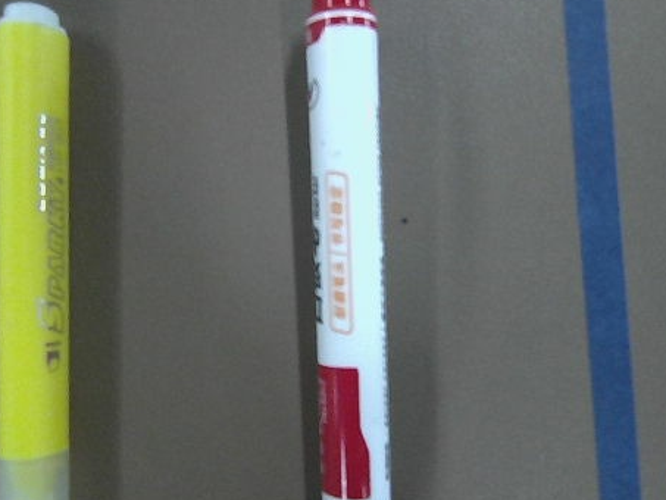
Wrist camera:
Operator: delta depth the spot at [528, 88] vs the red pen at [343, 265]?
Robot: roughly 2.3 centimeters
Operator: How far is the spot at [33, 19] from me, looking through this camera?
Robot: roughly 14.3 centimeters
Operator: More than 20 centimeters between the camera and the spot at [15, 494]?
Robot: no
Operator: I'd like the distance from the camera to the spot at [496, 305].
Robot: roughly 16.2 centimeters
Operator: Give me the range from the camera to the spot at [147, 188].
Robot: roughly 15.8 centimeters
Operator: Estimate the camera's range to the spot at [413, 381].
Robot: roughly 16.1 centimeters
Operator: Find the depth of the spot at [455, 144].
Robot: roughly 16.3 centimeters
